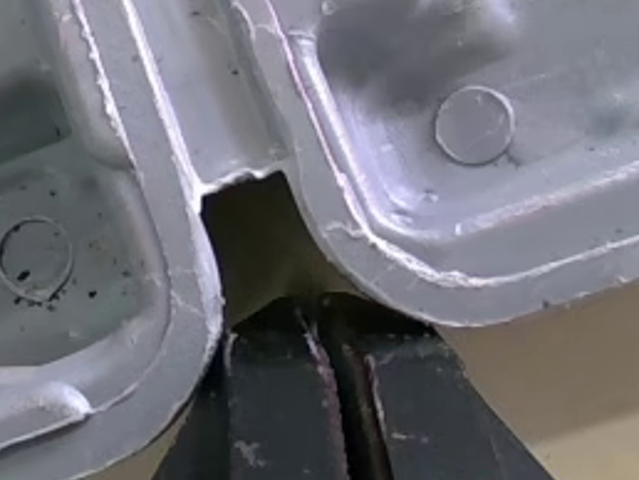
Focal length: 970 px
The estimated depth of the spot at 13,191 from the camera is 9.6 cm.
The distance of the spot at 489,285 from the spot at 204,419 is about 2.5 cm.
The photo places the spot at 204,419 at a depth of 7.6 cm.
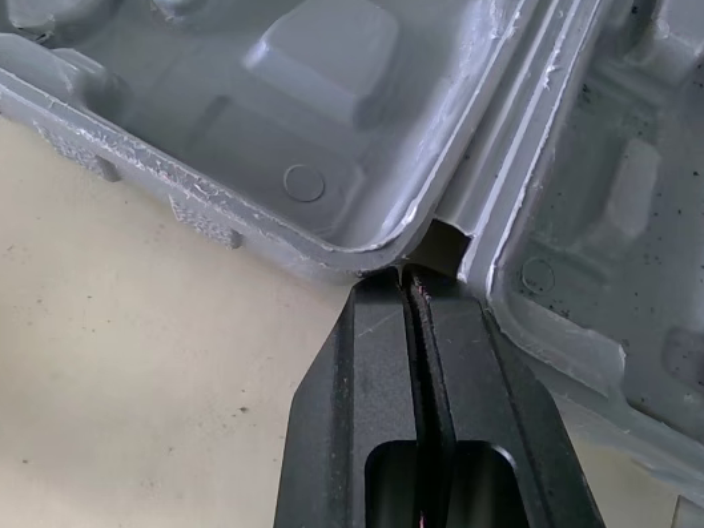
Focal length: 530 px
The estimated depth of the spot at 586,15 from the camera is 11.0 cm.
The distance of the spot at 422,112 from the spot at 169,289 is about 6.2 cm.
The photo places the spot at 627,35 at a depth of 12.7 cm.
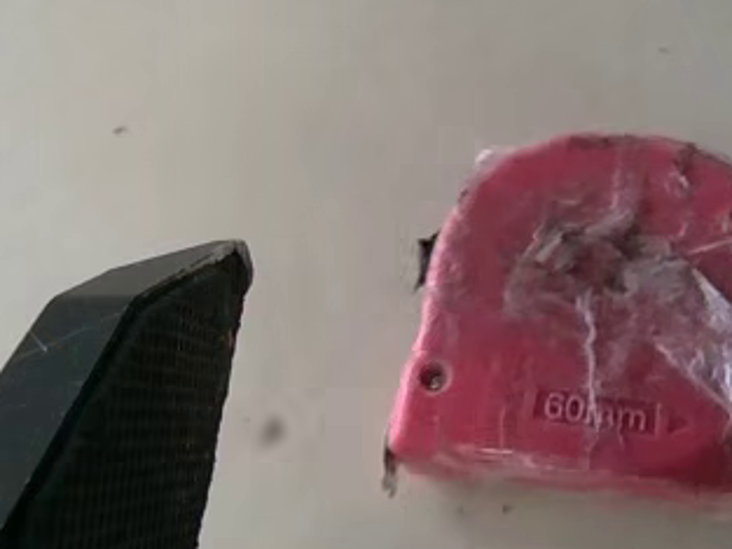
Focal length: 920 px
The estimated depth of the spot at 546,78 from the camera is 16.8 cm.
The distance of the spot at 574,438 from the spot at 546,78 is about 7.4 cm.
The photo places the spot at 354,251 at a depth of 16.1 cm.
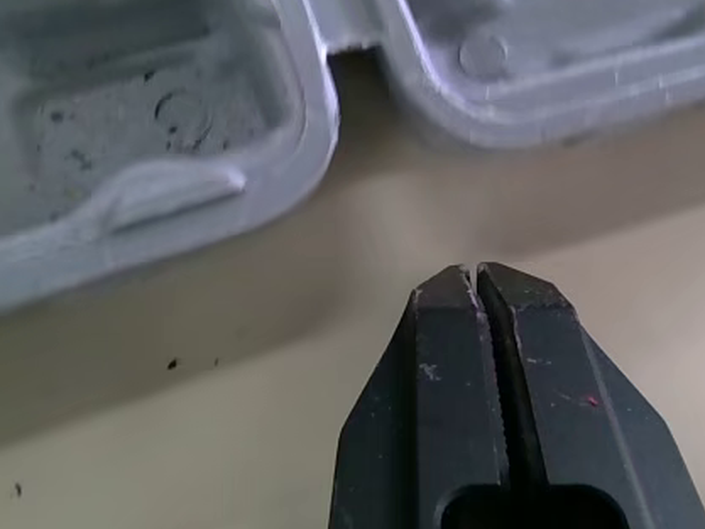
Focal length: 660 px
The estimated depth of the spot at 232,291 from the camera is 9.5 cm.
The distance of the spot at 332,217 from the spot at 291,477 is about 3.6 cm.
The photo places the spot at 119,5 at a depth of 9.1 cm.
